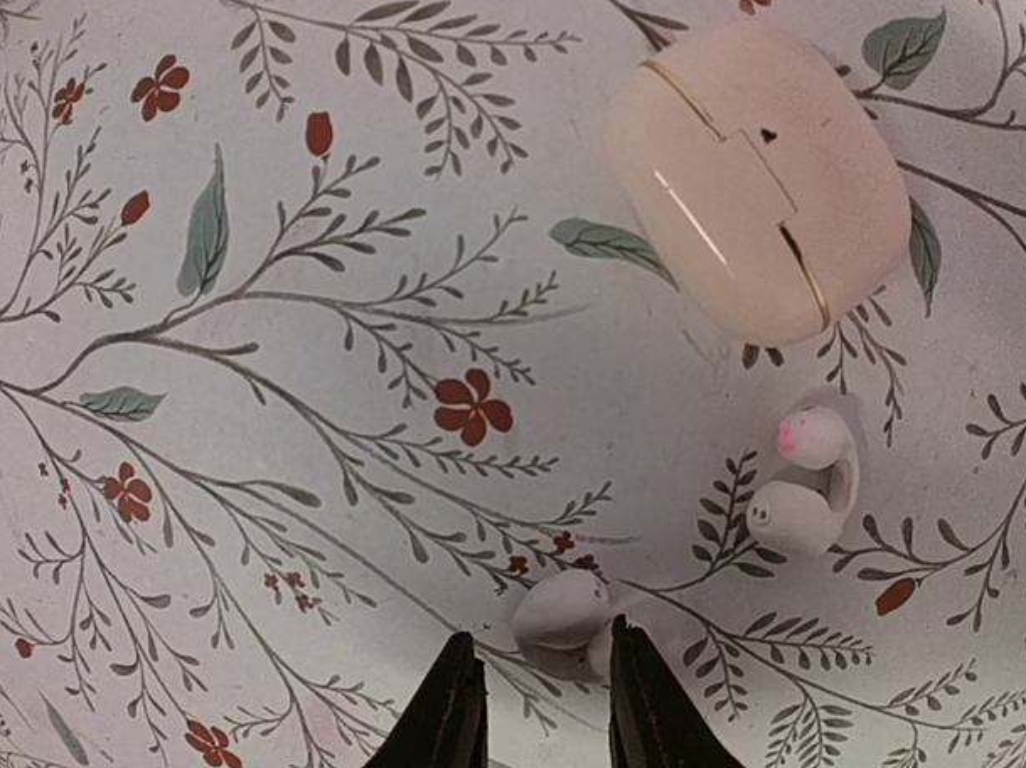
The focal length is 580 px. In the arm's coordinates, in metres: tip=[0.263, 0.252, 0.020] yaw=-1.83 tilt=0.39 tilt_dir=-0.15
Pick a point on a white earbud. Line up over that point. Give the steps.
White earbud: at (792, 519)
Spot straight below the gripper: (547, 622)
Gap right in the picture ≈ 0.044 m
Gap up in the picture ≈ 0.023 m
Picture right, in the arm's axes = (cos(yaw), sin(yaw)) = (cos(-1.83), sin(-1.83)) = (-0.256, -0.967)
Picture up, in the arm's axes = (-sin(yaw), cos(yaw)) = (0.967, -0.256)
Move = gap right × picture right + gap up × picture up = 0.044 × (-0.256, -0.967) + 0.023 × (0.967, -0.256) = (0.011, -0.048) m
Target = tip + move = (0.263, 0.252) + (0.011, -0.048) = (0.274, 0.204) m
Distance to move = √(0.011² + (-0.048)²) = 0.049 m
Already lined up (within 0.02 m)? 0.049 ≥ 0.02, so no
